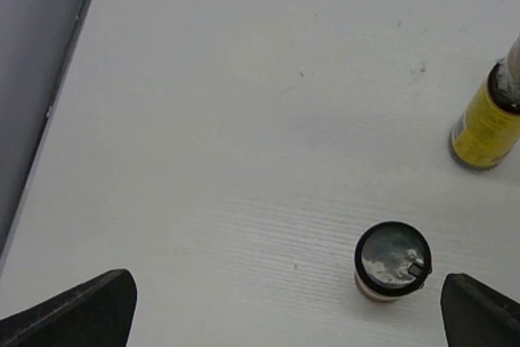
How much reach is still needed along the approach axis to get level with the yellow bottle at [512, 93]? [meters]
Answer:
approx. 0.149 m
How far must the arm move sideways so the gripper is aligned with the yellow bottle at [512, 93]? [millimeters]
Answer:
right 115 mm
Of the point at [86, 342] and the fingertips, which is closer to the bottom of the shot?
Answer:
the point at [86, 342]
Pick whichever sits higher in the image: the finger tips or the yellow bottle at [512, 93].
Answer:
the yellow bottle at [512, 93]
